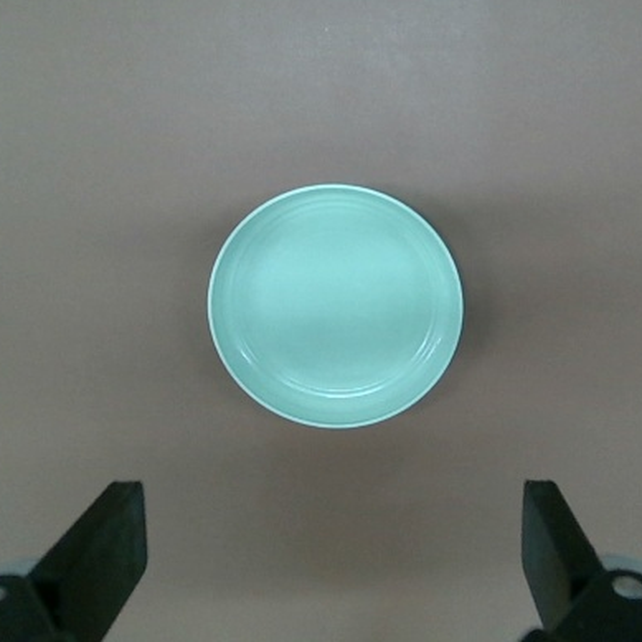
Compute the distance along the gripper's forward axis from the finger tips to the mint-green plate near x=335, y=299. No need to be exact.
about 35 centimetres
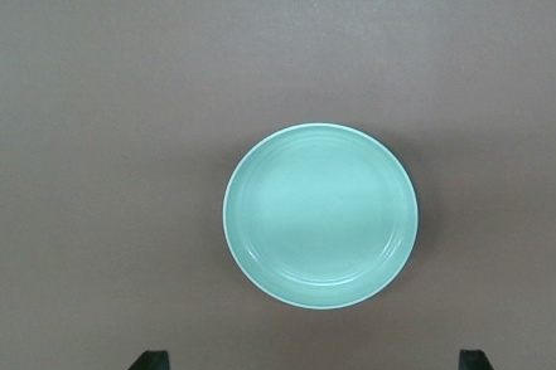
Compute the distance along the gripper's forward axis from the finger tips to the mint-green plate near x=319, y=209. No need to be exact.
about 35 centimetres
